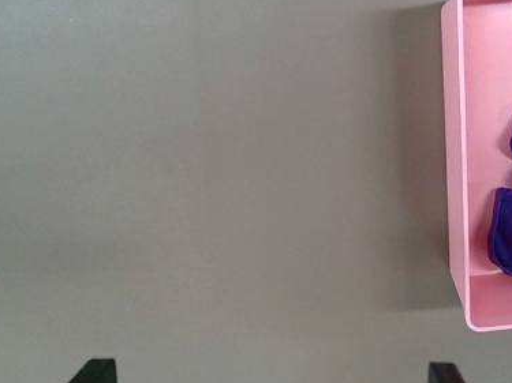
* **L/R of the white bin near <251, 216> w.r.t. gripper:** not found
